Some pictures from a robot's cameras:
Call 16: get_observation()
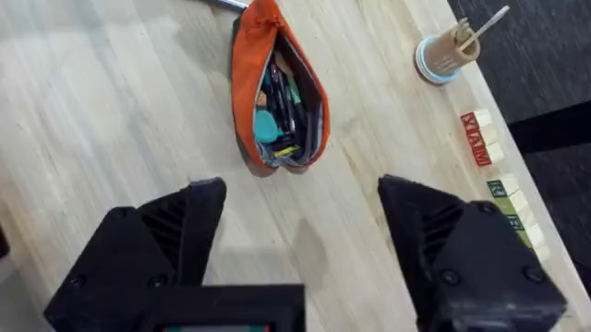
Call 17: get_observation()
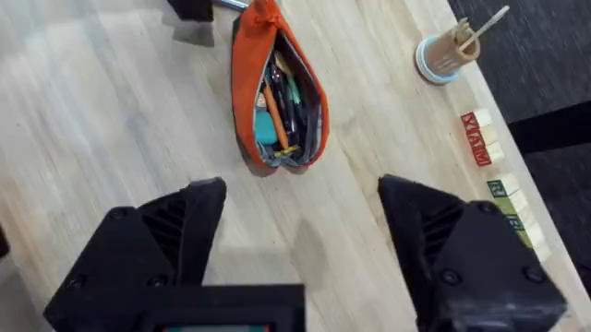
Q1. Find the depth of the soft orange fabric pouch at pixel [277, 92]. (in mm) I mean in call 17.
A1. ~442 mm

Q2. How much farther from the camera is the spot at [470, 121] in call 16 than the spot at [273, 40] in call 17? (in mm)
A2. 167 mm

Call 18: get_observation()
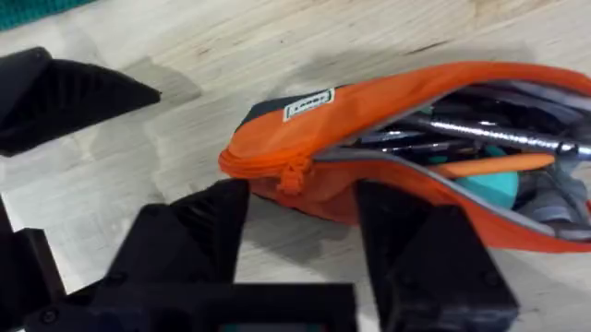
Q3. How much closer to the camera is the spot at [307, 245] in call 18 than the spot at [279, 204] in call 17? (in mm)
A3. 179 mm

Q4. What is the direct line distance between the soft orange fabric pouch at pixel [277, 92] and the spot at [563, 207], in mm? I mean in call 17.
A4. ~1989 mm

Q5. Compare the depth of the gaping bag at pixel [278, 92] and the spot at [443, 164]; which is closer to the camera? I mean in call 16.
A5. The gaping bag at pixel [278, 92]

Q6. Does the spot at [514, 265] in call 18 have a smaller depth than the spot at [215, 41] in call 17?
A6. Yes

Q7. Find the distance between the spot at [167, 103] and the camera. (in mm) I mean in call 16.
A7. ~435 mm

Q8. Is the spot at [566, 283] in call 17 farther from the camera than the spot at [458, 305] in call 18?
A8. Yes

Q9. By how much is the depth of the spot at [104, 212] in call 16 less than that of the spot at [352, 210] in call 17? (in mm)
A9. 92 mm

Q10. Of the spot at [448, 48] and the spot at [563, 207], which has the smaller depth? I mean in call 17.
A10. The spot at [448, 48]

